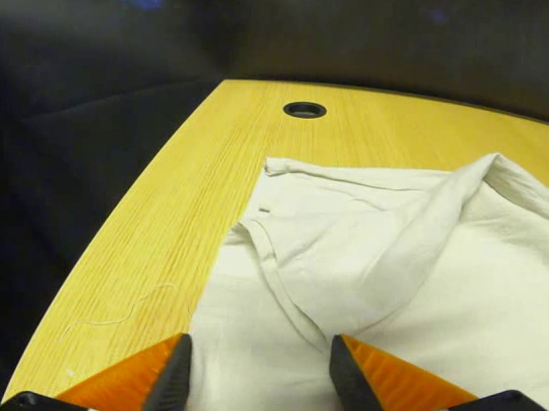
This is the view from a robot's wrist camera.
- the surface at (143,73) further than 100cm from cam
a: No
b: Yes
- a: No
- what depth is the surface at (314,145) at
a: 31.5cm
b: 56.7cm
- a: 31.5cm
- i need the depth for the surface at (6,99)
a: 67.7cm
b: 22.4cm
c: 39.0cm
d: 12.9cm
- c: 39.0cm
- What's the spatial distance between the surface at (331,372) and the surface at (400,257)?
a: 5.1cm
b: 7.9cm
- b: 7.9cm
- Camera distance of the surface at (108,349)?
a: 13.8cm
b: 28.1cm
- a: 13.8cm
